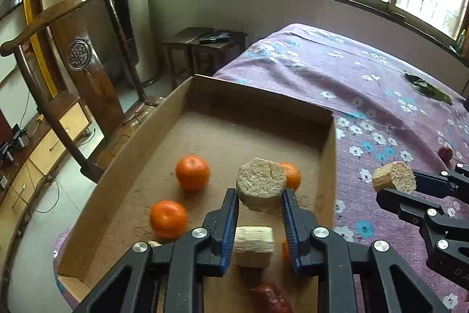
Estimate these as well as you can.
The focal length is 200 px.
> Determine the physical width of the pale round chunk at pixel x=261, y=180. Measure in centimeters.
2.6
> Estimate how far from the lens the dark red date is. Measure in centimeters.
11.0
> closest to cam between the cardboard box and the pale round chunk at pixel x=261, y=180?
pale round chunk
